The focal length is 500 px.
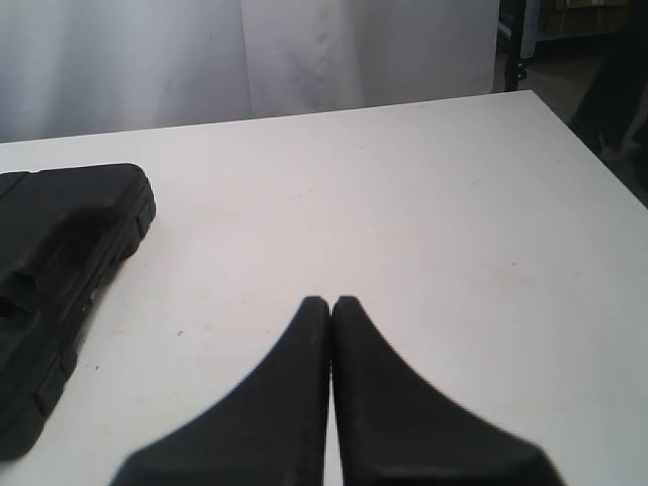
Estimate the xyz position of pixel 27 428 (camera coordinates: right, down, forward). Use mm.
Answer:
(-171, 120, 292)

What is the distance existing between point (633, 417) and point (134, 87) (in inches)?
31.01

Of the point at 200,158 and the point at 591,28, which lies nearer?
the point at 200,158

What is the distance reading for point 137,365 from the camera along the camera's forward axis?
346mm

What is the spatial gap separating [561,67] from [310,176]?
235.2cm

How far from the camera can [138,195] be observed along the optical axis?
457 mm

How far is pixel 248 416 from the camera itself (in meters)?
0.067

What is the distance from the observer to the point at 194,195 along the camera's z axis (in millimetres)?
526

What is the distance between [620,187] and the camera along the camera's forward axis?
0.462 meters

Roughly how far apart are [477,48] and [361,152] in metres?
0.430

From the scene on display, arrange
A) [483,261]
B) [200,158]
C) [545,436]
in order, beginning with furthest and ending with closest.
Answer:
1. [200,158]
2. [483,261]
3. [545,436]

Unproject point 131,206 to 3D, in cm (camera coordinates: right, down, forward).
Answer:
(-17.0, -1.5, 44.4)

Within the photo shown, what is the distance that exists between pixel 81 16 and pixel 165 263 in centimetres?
52.8

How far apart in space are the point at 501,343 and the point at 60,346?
0.288 m

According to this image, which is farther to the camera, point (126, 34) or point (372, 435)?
point (126, 34)

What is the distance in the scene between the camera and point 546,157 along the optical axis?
1.707 ft

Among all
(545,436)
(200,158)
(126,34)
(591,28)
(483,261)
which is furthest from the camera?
(591,28)

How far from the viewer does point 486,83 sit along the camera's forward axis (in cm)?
90.8

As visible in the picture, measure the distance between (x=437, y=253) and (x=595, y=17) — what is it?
2.641m

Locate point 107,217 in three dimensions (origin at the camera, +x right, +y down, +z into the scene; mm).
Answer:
(-181, -5, 422)

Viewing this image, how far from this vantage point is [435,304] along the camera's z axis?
14.36 inches

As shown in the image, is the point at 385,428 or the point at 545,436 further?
the point at 545,436

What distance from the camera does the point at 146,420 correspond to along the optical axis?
30.9 cm
